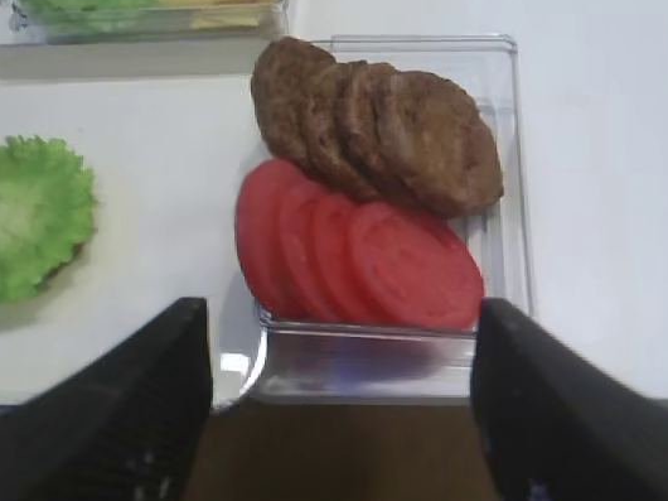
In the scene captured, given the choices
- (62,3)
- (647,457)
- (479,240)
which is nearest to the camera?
(647,457)

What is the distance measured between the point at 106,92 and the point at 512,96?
0.284 metres

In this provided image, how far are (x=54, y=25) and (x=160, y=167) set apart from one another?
0.131 metres

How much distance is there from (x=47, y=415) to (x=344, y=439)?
45.63 inches

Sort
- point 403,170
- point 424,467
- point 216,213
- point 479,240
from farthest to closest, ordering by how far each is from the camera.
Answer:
point 424,467 > point 216,213 > point 479,240 > point 403,170

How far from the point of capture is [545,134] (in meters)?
0.386

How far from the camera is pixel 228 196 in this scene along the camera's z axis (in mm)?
387

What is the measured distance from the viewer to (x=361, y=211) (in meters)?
0.322

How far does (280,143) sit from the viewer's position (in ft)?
1.059

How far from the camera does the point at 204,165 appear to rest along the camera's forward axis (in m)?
0.400

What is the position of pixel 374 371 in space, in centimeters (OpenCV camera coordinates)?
(2.2, 6.3, 32.7)

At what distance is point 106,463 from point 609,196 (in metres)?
0.346

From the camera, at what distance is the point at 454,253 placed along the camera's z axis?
0.338 meters

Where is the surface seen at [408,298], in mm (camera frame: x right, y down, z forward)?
(37, 23, 303)

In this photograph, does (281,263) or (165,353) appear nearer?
(165,353)

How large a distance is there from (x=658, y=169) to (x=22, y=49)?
434mm

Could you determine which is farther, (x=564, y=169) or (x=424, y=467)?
(x=424, y=467)

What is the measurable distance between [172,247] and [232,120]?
101 millimetres

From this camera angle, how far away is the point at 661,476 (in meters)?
0.060

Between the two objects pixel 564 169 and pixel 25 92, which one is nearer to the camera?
pixel 564 169

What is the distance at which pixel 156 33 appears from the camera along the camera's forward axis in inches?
16.97

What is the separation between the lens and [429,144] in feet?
1.082

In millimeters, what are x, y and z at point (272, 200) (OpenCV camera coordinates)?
(-30, -25, 303)
